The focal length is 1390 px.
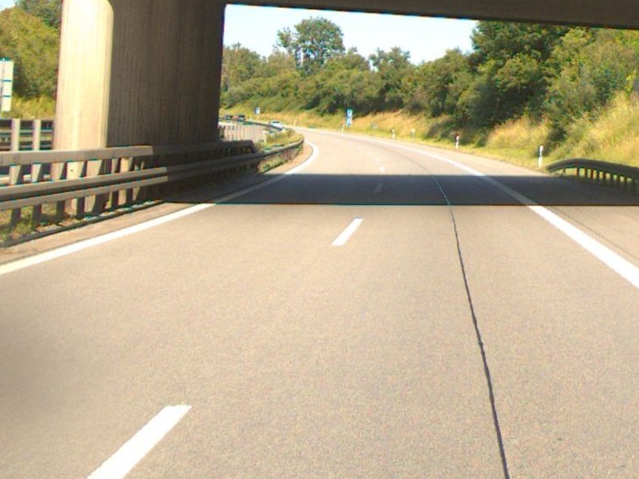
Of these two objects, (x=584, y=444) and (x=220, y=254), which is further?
(x=220, y=254)

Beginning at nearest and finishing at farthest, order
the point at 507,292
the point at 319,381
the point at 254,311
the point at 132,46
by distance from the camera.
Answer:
1. the point at 319,381
2. the point at 254,311
3. the point at 507,292
4. the point at 132,46

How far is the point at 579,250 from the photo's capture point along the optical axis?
1872 cm

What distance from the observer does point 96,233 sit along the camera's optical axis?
74.2ft

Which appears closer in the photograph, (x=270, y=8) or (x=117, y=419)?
(x=117, y=419)

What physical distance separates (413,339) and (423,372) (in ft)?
5.25

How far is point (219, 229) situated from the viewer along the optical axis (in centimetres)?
2338

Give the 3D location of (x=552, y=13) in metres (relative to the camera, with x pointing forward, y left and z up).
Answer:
(38.78, -6.57, 6.11)

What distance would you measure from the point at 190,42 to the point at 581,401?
98.9 feet

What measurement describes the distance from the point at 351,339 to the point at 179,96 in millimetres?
27200

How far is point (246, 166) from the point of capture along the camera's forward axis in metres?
48.6

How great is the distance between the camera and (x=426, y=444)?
707 centimetres

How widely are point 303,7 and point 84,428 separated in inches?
1430

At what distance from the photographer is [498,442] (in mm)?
7103

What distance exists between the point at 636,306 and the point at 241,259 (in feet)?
20.9

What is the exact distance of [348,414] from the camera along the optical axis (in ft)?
26.0

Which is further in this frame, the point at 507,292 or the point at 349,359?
the point at 507,292

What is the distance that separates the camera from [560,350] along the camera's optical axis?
10086 millimetres

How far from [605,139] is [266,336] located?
59.3m

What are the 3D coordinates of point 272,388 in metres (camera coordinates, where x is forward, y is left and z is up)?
(8.66, 0.28, -0.86)

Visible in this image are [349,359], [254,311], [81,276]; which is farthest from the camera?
[81,276]

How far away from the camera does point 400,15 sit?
43188mm

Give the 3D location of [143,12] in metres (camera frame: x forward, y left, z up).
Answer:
(29.86, 3.69, 4.58)
